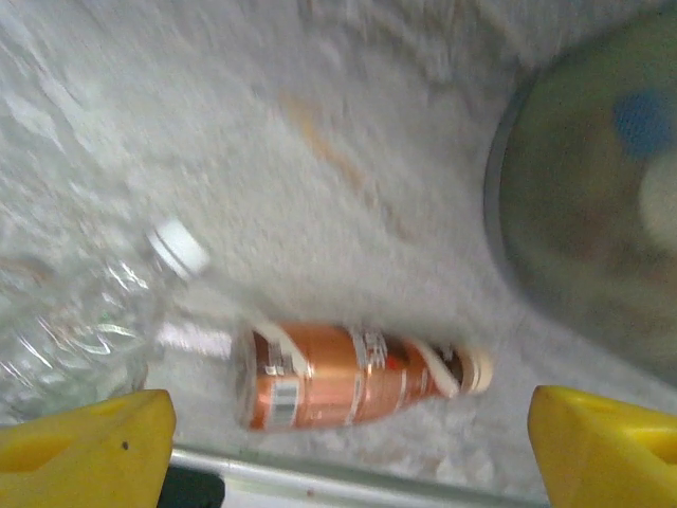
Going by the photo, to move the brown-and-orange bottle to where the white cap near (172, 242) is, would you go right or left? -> left
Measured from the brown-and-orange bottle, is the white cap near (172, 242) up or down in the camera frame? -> up
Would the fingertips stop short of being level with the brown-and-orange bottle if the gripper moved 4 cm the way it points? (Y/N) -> Y
